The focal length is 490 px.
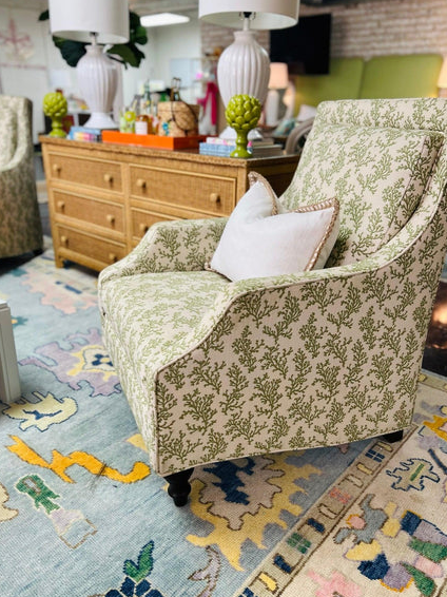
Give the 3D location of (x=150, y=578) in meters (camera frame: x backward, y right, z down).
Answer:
(-1.11, -0.17, 0.65)

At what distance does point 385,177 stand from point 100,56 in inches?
80.7

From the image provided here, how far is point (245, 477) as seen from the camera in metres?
1.43

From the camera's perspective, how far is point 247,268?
1.43 metres

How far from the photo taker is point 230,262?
1533 mm

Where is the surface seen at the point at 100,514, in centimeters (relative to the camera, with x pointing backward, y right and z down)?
(-129, -33, 58)

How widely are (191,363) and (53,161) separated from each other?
2.35m

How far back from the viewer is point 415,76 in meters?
6.05

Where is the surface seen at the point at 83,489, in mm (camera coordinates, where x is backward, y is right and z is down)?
(-1375, -397, 544)

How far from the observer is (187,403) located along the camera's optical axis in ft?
3.80

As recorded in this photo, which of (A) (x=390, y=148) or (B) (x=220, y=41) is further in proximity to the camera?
(B) (x=220, y=41)

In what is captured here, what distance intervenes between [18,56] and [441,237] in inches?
380

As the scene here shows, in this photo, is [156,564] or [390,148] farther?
[390,148]

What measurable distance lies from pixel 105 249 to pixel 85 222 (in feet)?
0.78

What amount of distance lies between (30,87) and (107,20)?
7.76 meters

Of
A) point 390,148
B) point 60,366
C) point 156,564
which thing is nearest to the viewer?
point 156,564

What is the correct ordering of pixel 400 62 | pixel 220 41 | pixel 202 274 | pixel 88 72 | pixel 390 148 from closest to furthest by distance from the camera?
pixel 390 148, pixel 202 274, pixel 88 72, pixel 400 62, pixel 220 41

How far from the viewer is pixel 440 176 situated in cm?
130

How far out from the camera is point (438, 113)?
139 centimetres

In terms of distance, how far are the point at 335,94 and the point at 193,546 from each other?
672 cm

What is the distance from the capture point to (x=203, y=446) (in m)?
1.23

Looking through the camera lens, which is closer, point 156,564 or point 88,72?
point 156,564

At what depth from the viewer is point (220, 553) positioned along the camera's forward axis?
1.19 m
